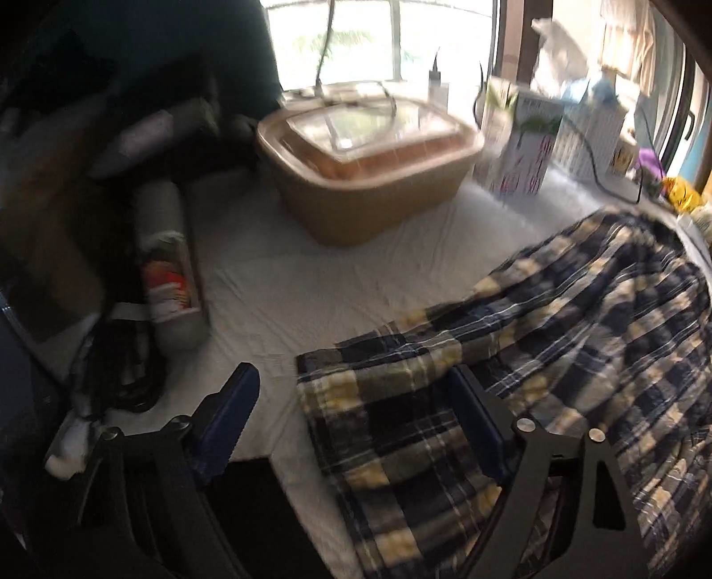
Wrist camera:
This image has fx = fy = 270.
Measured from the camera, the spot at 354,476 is 9.5 cm away.
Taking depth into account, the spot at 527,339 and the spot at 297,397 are 12.3 cm apart.
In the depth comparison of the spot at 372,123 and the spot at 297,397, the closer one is the spot at 297,397.
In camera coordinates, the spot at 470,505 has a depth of 8.2 cm.
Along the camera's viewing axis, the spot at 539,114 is 13.3 cm out.
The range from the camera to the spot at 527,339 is 12.5 cm.
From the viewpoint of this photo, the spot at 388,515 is 8.4 cm away.
